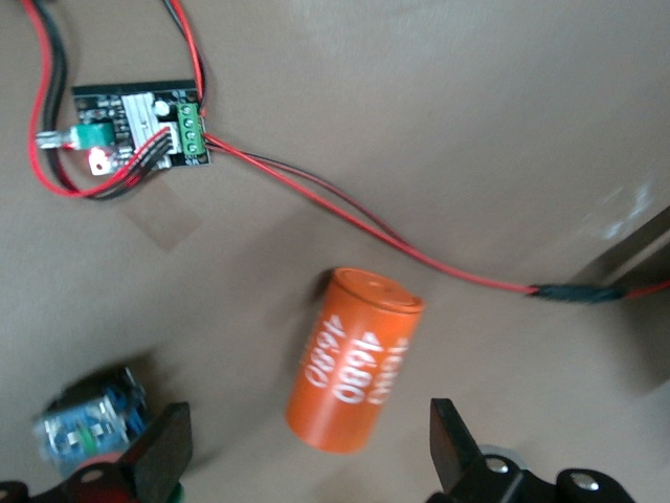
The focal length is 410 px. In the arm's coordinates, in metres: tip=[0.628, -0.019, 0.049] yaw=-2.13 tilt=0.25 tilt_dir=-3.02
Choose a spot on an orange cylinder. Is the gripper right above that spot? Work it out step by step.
Orange cylinder: pixel (356, 361)
Going straight down, the gripper lands at: (306, 374)
Offset right in the image ≈ 0.021 m
Offset up in the image ≈ 0.010 m
Image right, in the arm's axes = (cos(yaw), sin(yaw)) = (cos(-2.13), sin(-2.13)) = (-0.531, -0.848)
Image up, in the arm's axes = (-sin(yaw), cos(yaw)) = (0.848, -0.531)
Move = offset right × image right + offset up × image up = 0.021 × (-0.531, -0.848) + 0.010 × (0.848, -0.531) = (-0.003, -0.023) m
Goal = tip + move = (0.628, -0.019) + (-0.003, -0.023) = (0.625, -0.042) m
Length of the move = √((-0.003)² + (-0.023)²) = 0.023 m
Lined up (within 0.02 m)? 0.023 ≥ 0.02, so no
